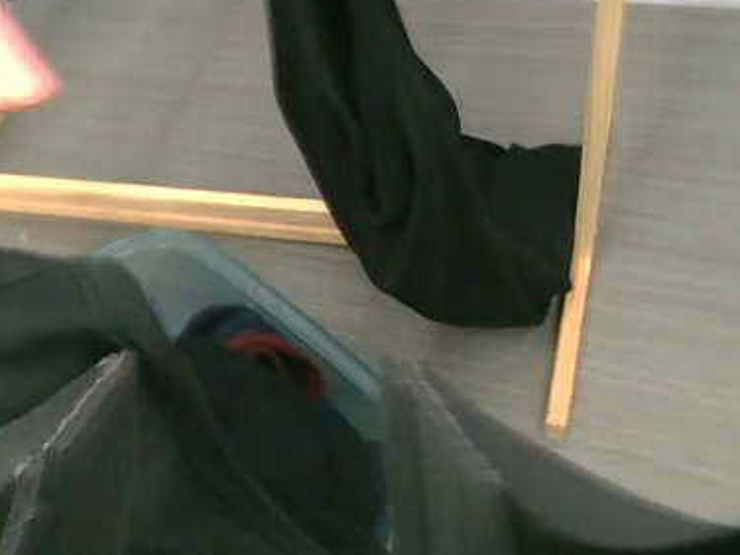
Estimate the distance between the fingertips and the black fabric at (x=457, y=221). 0.232 m
